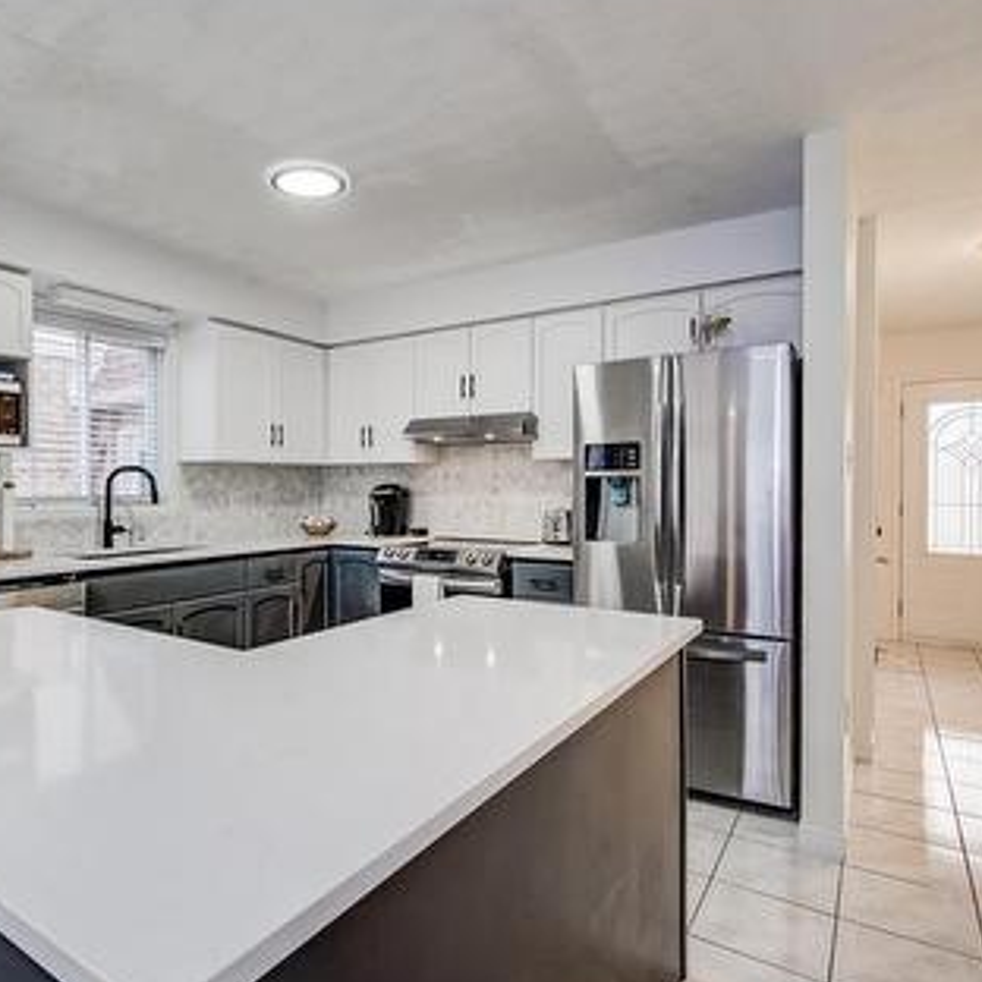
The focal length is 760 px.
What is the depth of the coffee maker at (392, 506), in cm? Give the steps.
Edge pixels: (391, 482), (390, 536)
Actual span ≈ 33.1 cm
Span in the image = √((391 − 390)² + (536 − 482)²) = 54 px
Depth = focal length × actual span ÷ span in the image = 760 × 33.1 ÷ 54 = 465.9 cm
